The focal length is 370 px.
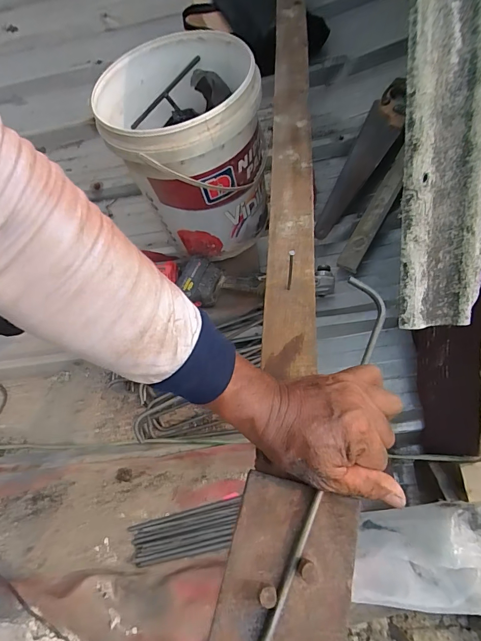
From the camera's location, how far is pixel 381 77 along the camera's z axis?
107.8 centimetres

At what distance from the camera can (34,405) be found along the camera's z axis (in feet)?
3.082

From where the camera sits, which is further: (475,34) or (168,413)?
(168,413)

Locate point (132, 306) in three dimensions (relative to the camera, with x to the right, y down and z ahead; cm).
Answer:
(-7.2, -0.9, 24.7)

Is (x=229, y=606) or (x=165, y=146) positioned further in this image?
(x=165, y=146)

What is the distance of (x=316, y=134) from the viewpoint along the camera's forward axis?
1080mm

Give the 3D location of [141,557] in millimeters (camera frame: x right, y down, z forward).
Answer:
(-199, 477, 752)

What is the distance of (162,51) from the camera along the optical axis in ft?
2.500

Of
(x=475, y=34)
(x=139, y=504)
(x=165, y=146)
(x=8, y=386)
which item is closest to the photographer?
(x=475, y=34)

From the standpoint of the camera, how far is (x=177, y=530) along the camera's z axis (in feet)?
2.517

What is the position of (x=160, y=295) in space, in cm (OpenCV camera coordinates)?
(-5.6, -1.7, 26.2)

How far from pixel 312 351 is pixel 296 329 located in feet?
0.103

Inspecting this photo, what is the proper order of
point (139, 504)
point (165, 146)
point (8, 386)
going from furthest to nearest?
point (8, 386) > point (139, 504) > point (165, 146)

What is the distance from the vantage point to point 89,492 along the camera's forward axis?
824mm

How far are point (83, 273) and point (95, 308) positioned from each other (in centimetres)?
2.4

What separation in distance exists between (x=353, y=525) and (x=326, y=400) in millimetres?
107

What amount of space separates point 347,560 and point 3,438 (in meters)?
0.904

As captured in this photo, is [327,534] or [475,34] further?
[475,34]

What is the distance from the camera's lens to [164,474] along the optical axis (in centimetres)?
81.3

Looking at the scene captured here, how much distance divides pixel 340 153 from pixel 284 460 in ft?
3.137

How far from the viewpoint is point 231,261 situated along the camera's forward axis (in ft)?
3.120

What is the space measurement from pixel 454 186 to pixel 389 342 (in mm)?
435

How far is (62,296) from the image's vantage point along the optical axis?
0.753 feet
